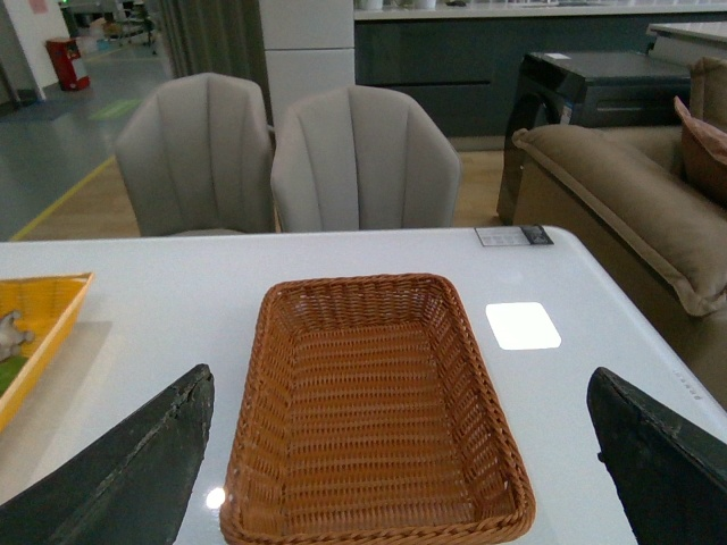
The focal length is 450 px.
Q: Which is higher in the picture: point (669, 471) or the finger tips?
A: In the picture, the finger tips appear higher than point (669, 471).
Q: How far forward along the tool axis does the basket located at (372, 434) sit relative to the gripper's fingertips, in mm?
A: The basket located at (372, 434) is 250 mm ahead.
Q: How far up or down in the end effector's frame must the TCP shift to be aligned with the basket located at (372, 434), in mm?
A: It's 308 mm down in the gripper's frame.
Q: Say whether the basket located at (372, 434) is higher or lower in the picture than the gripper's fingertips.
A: In the picture, the basket located at (372, 434) appears lower than the gripper's fingertips.
